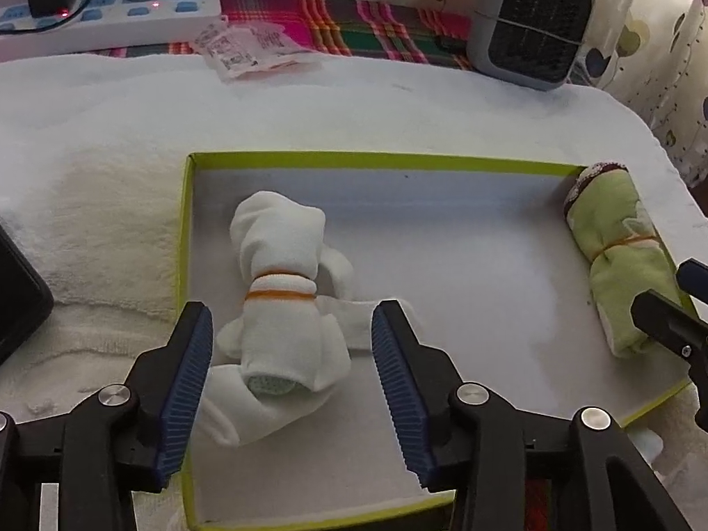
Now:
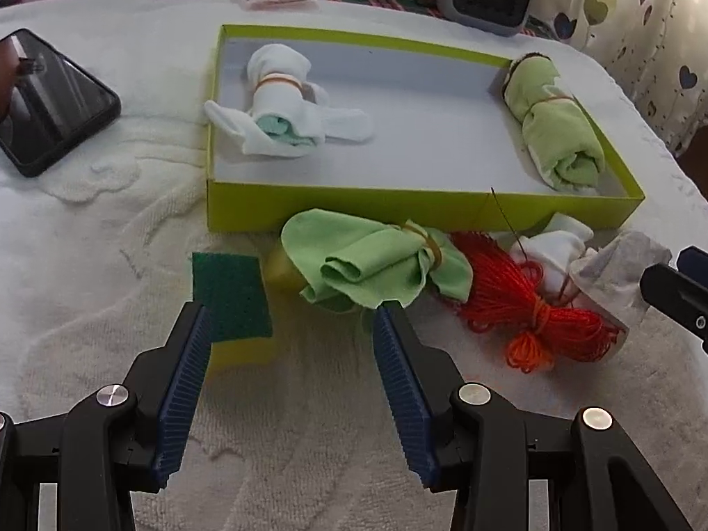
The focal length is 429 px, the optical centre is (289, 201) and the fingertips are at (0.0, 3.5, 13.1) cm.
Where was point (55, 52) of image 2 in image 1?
out of view
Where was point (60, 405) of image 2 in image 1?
out of view
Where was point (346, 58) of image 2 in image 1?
[373, 186]
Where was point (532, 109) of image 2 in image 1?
[607, 252]
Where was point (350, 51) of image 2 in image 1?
[380, 177]
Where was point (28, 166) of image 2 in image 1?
out of view
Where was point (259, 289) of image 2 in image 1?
out of view
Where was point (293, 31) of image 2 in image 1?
[299, 157]
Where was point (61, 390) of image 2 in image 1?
out of view
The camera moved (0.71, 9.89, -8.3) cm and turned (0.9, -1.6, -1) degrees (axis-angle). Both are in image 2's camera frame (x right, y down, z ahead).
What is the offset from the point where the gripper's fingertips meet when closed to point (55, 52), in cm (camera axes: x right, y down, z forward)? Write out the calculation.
Same point in image 1: out of view, so can't triangulate
Depth by eye ≈ 26.5 cm
Right of the camera ≈ -17.0 cm
Down from the camera ≈ -10.8 cm
Offset = (right, down, depth) - fingertips = (-17.0, -10.8, 26.5) - (0.0, 3.5, 13.1) = (-17.0, -14.3, 13.4) cm
Is that point where the fingertips would close? no
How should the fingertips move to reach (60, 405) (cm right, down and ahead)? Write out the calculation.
Same point in image 1: out of view, so can't triangulate
Depth by eye ≈ 13.7 cm
Right of the camera ≈ -9.0 cm
Down from the camera ≈ 8.0 cm
Offset = (right, down, depth) - fingertips = (-9.0, 8.0, 13.7) - (0.0, 3.5, 13.1) = (-9.0, 4.5, 0.6) cm
Is that point where the fingertips would close? no
